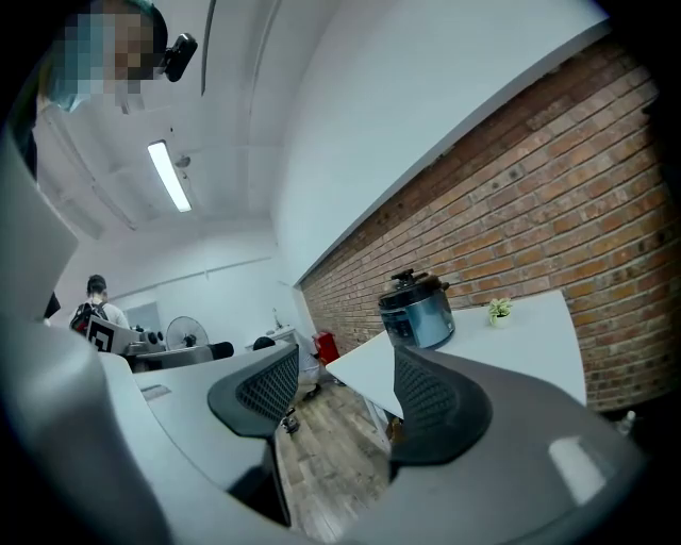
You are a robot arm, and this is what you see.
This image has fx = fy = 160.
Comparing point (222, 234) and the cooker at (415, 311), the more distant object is point (222, 234).
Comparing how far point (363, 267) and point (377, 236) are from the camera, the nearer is point (377, 236).
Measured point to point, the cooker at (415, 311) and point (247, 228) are 340 cm apart.
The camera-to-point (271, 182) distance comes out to 251 cm.
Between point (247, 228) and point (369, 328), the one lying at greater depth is point (247, 228).
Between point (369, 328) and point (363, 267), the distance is 55 cm.
